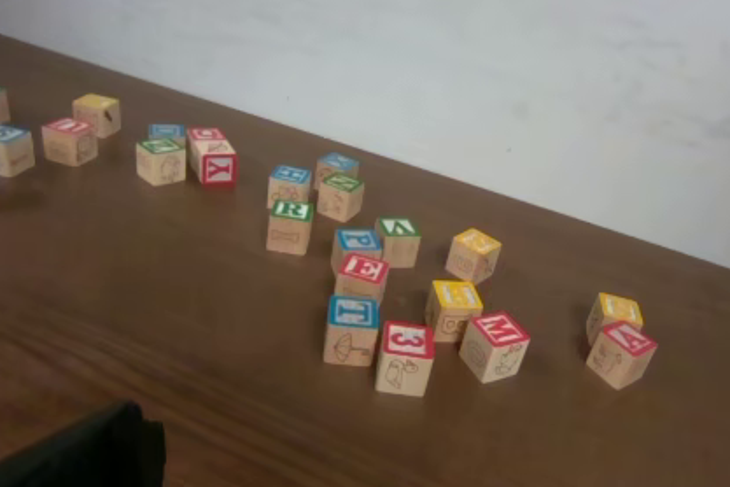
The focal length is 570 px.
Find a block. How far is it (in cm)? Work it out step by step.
Pixel: (407, 351)
Edge pixels: (401, 393), (410, 325)
Apparent size = √((410 - 401)² + (393 - 325)²) = 69 px
Physical size ≈ 4.0 cm
Depth = focal length × physical size / apparent size = 570 × 4.0 / 69 = 33.0 cm
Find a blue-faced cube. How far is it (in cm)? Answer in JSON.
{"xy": [289, 179], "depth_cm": 48.6}
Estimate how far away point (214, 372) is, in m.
0.32
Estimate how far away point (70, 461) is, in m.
0.07
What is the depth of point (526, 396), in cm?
36.1
